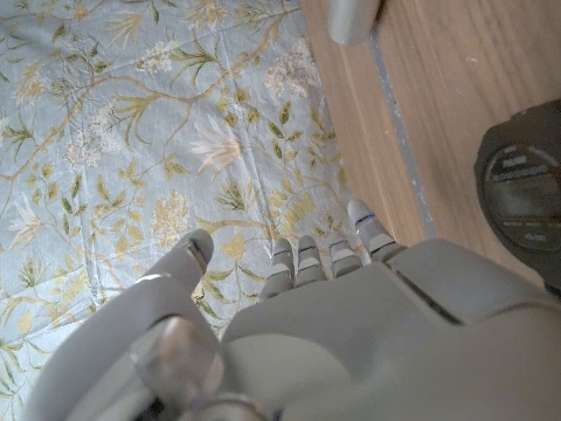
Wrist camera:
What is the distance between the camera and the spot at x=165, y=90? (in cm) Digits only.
53.6
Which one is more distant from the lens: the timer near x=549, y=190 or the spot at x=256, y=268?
spot at x=256, y=268
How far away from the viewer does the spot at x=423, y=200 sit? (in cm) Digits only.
24.5
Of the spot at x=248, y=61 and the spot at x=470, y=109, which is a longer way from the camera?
spot at x=248, y=61
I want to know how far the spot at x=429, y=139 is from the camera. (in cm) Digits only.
21.1
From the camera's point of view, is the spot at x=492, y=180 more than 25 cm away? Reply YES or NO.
NO.
